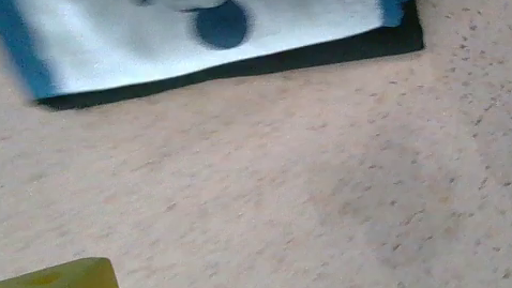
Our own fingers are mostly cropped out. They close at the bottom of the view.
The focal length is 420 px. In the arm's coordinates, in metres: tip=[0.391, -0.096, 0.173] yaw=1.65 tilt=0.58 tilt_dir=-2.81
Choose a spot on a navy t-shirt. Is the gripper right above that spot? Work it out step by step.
Navy t-shirt: at (410, 33)
Where the gripper would land: (368, 208)
Gap right in the picture ≈ 0.027 m
Gap up in the picture ≈ 0.097 m
Picture right, in the arm's axes = (cos(yaw), sin(yaw)) = (cos(1.65), sin(1.65)) = (-0.079, 0.997)
Picture up, in the arm's axes = (-sin(yaw), cos(yaw)) = (-0.997, -0.079)
Move = gap right · picture right + gap up · picture up = 0.027 · (-0.079, 0.997) + 0.097 · (-0.997, -0.079) = (-0.099, 0.019) m
New position = tip + move = (0.391, -0.096) + (-0.099, 0.019) = (0.292, -0.077) m
Length of the move = √((-0.099)² + 0.019²) = 0.101 m
Lined up (within 0.02 m)? 0.101 ≥ 0.02, so no
